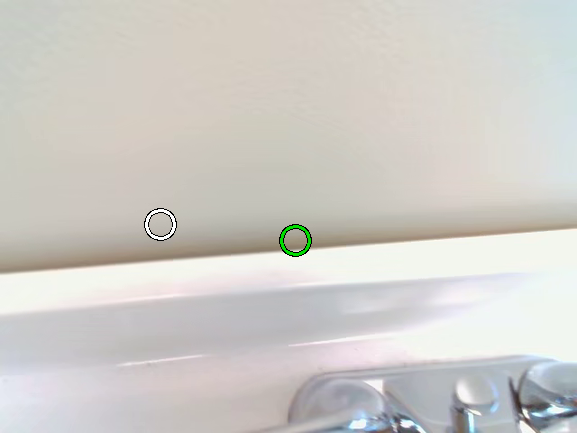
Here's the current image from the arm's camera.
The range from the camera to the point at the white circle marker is thirty-two centimetres.
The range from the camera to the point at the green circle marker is thirty-four centimetres.
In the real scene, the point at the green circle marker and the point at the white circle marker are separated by eight centimetres, point to point.
